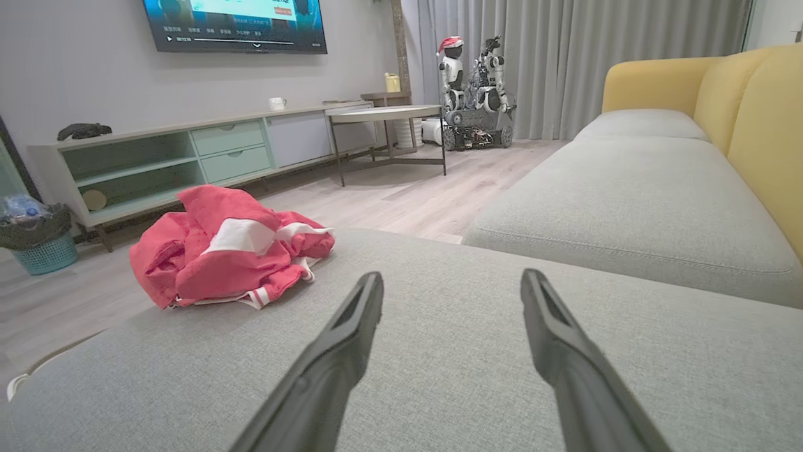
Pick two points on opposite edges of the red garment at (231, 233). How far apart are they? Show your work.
Physical size ~ 12.9 cm
Opposite edges: (231, 300), (232, 189)
Size in pixels = sqrt((232 - 231)**2 + (300 - 189)**2) = 111 px
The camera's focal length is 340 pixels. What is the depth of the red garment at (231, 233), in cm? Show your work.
Distance = focal length * physical size / size in pixels = 340 * 12.9 / 111 = 39.5 cm
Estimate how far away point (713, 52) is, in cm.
278.1
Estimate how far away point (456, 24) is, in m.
3.66
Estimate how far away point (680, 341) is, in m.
0.29
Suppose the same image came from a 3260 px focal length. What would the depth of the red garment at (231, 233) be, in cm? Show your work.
Distance = focal length * physical size / size in pixels = 3260 * 12.9 / 111 = 378.9 cm
